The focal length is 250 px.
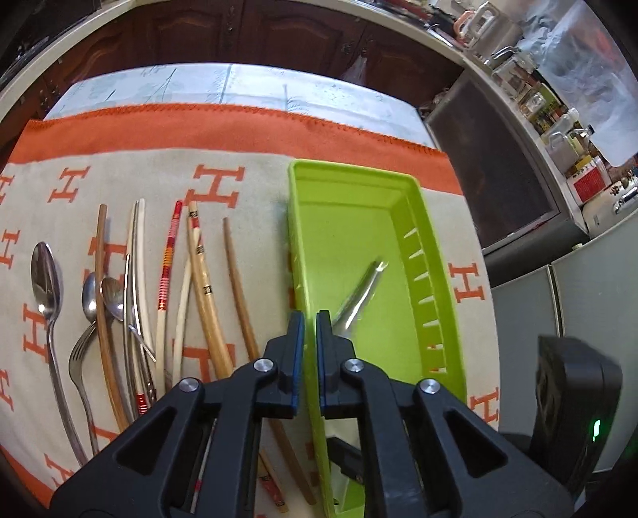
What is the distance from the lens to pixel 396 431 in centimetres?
4.5

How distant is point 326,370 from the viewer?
0.073 metres

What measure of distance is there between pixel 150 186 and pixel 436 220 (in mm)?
288

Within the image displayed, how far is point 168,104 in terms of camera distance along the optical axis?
0.693 feet

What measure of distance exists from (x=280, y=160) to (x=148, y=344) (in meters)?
0.190

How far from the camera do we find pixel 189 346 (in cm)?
14.0

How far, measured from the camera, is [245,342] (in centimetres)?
15.1

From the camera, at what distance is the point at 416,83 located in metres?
0.652

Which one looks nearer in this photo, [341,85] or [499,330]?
[341,85]

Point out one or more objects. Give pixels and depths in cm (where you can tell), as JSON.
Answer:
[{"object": "cloth", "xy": [255, 191], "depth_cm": 19.8}, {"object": "lime green tray", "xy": [422, 207], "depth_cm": 18.9}, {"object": "metal soup spoon", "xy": [361, 293], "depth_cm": 18.5}, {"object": "fork", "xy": [80, 354]}]

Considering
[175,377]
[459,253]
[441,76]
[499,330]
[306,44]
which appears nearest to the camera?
[175,377]

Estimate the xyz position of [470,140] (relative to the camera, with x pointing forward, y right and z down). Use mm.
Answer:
(574, 475, -334)

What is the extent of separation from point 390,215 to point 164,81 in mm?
348

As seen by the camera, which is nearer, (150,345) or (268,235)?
(150,345)

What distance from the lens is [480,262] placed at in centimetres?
24.0

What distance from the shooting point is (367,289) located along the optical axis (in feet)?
0.611

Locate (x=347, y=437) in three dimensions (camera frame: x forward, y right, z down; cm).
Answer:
(13.6, 2.5, 13.3)

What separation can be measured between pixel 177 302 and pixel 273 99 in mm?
258
